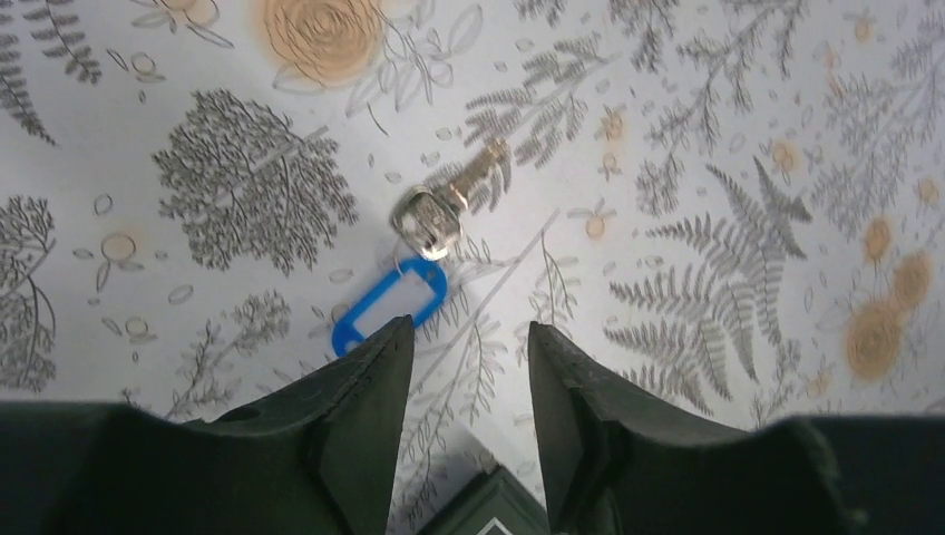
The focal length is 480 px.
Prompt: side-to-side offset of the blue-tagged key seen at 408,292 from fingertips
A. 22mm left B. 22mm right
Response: A.

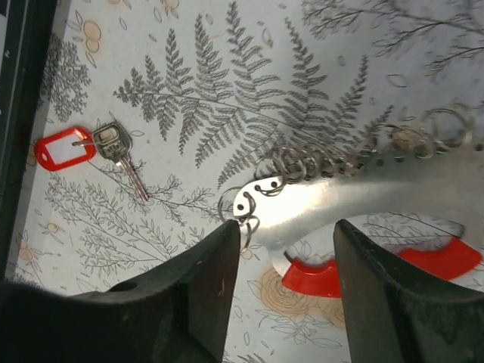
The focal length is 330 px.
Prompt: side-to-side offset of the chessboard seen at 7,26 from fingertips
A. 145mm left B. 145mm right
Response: A.

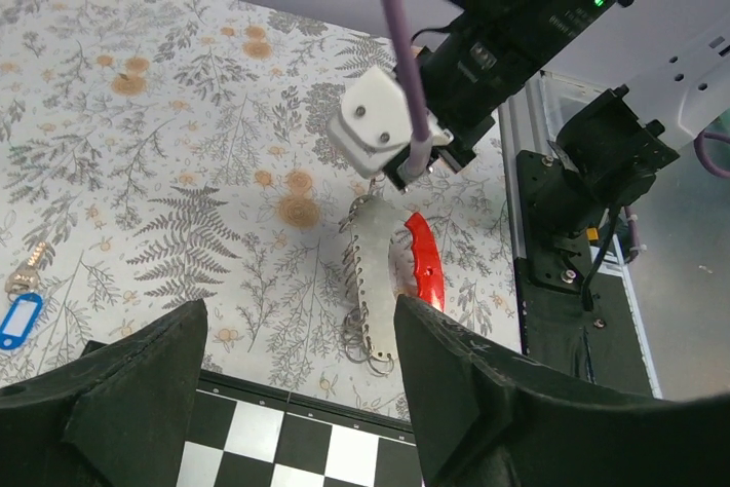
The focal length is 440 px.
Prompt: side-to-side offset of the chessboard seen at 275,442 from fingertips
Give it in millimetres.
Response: 20mm left

